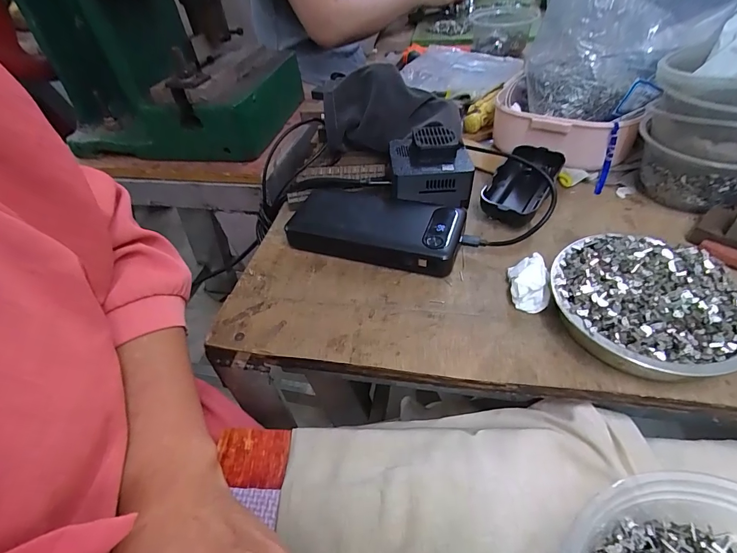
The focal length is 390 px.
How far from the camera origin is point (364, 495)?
9.31 inches

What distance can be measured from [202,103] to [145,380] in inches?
16.85

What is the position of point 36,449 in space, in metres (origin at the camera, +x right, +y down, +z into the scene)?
(-0.130, 0.068, 0.152)

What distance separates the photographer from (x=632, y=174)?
39.2 cm

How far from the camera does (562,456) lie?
246 mm

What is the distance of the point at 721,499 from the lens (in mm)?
182

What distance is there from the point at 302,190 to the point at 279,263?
9.7cm

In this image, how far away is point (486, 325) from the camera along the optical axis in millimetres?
287

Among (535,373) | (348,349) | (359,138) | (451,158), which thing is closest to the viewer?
(535,373)

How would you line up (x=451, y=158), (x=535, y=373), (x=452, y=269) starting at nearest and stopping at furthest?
1. (x=535, y=373)
2. (x=452, y=269)
3. (x=451, y=158)

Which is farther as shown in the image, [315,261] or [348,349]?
[315,261]

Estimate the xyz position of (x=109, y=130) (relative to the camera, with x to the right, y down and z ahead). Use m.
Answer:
(-0.405, -0.229, 0.607)

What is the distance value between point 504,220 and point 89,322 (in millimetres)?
331

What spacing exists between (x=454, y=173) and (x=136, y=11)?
47.2cm

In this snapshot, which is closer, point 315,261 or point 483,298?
point 483,298

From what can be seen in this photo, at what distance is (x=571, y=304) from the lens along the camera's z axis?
26.1 centimetres

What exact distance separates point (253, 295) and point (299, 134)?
0.371 meters

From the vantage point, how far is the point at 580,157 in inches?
15.39

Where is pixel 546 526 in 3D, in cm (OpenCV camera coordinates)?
(10.1, 14.1, 21.9)

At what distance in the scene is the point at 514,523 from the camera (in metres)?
0.221

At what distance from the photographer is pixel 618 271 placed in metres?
0.270

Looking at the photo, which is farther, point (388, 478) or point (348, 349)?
point (348, 349)

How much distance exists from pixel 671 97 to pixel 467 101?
243 millimetres
